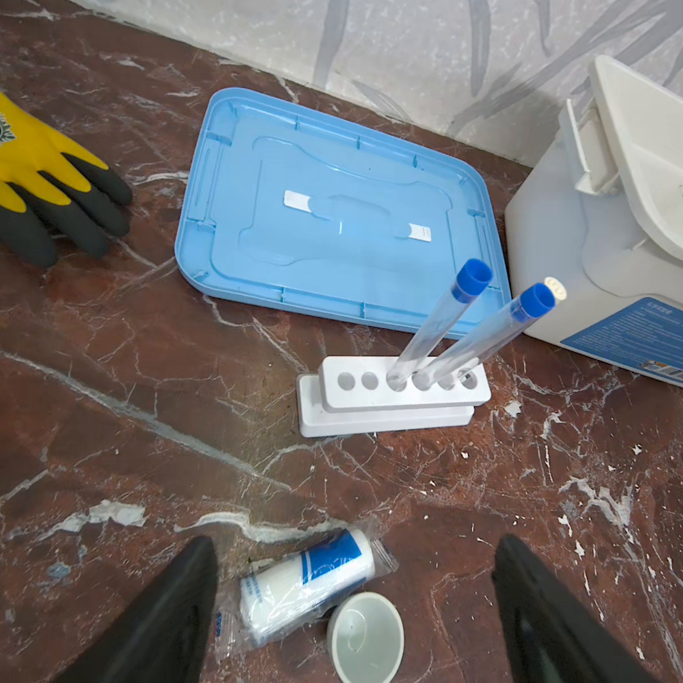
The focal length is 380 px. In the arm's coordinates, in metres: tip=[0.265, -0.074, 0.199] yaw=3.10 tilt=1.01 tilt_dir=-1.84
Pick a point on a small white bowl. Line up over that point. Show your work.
Small white bowl: at (366, 624)
Going straight down, the gripper lands at: (253, 567)
Error right in the image: about 0.068 m
Error up in the image: about -0.029 m
Image right, in the arm's axes = (cos(yaw), sin(yaw)) = (cos(3.10), sin(3.10)) = (-0.999, 0.042)
Image up, in the arm's axes = (-sin(yaw), cos(yaw)) = (-0.042, -0.999)
Move = error right * image right + error up * image up = 0.068 * (-0.999, 0.042) + (-0.029) * (-0.042, -0.999) = (-0.067, 0.032) m
New position = tip + move = (0.265, -0.074) + (-0.067, 0.032) = (0.198, -0.042) m
Distance to move = sqrt((-0.067)^2 + 0.032^2) = 0.074 m
Already lined up (within 0.02 m)? 0.074 >= 0.02, so no
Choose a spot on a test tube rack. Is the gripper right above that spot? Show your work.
Test tube rack: at (348, 402)
Going straight down, the gripper lands at: (253, 567)
Error right in the image: about 0.048 m
Error up in the image: about 0.095 m
Image right, in the arm's axes = (cos(yaw), sin(yaw)) = (cos(3.10), sin(3.10)) = (-0.999, 0.042)
Image up, in the arm's axes = (-sin(yaw), cos(yaw)) = (-0.042, -0.999)
Move = error right * image right + error up * image up = 0.048 * (-0.999, 0.042) + 0.095 * (-0.042, -0.999) = (-0.052, -0.093) m
New position = tip + move = (0.265, -0.074) + (-0.052, -0.093) = (0.213, -0.167) m
Distance to move = sqrt((-0.052)^2 + (-0.093)^2) = 0.107 m
Lined up (within 0.02 m)? 0.107 >= 0.02, so no
